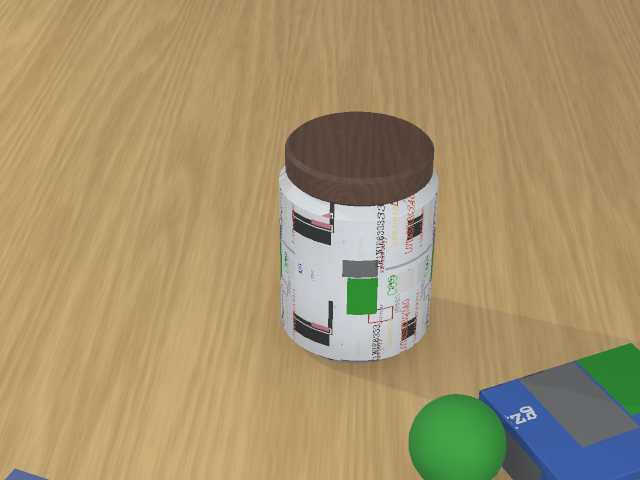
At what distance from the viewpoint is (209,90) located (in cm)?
85.1

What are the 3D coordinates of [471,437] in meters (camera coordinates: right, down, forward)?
(0.064, 0.083, 0.484)

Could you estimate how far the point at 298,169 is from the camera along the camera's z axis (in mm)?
536

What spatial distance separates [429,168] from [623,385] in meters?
0.134

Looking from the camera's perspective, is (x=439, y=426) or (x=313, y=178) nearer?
(x=439, y=426)

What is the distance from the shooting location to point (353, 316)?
56.0cm

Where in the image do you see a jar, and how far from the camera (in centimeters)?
(357,235), 53.5 centimeters

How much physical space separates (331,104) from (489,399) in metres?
0.364

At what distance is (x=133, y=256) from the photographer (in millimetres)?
665

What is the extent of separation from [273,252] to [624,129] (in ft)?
0.942

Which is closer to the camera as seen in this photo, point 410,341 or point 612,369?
point 612,369

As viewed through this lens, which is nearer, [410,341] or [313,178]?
[313,178]

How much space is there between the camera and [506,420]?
0.507m

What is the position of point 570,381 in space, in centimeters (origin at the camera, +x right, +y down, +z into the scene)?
(11.5, 6.5, 52.9)

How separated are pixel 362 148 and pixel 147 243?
0.600 feet

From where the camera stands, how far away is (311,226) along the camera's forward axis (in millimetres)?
541

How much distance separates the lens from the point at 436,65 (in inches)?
35.09

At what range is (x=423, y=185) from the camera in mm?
542
